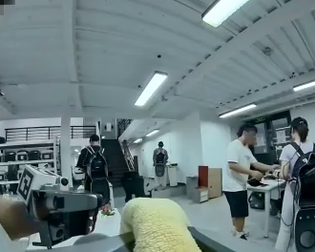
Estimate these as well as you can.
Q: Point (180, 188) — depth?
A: 14.5 feet
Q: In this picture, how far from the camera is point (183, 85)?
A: 9.7 feet
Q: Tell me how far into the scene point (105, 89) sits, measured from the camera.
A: 10.4 feet
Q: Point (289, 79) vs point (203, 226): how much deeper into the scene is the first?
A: 1.8 feet
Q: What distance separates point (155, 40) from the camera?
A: 6.4 feet
